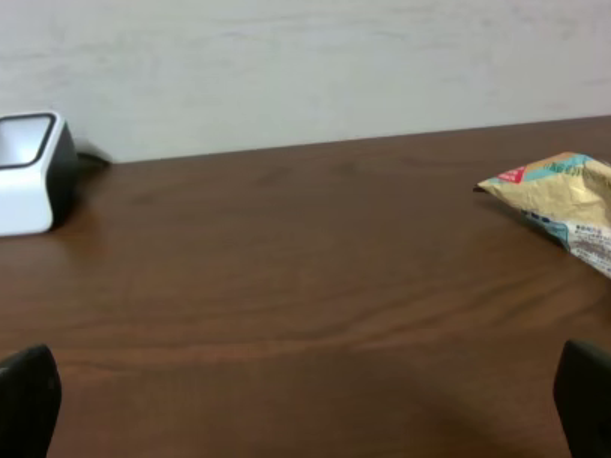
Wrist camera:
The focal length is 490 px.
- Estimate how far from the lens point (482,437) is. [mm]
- It's 258 millimeters away.
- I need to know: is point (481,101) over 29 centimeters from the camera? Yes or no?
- yes
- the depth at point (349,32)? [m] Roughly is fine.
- Its depth is about 0.51 meters.
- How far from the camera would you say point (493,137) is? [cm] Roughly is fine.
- It's 56 centimeters away.
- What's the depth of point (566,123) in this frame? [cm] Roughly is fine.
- Around 57 centimeters.
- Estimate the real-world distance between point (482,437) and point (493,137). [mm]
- About 388 millimeters.
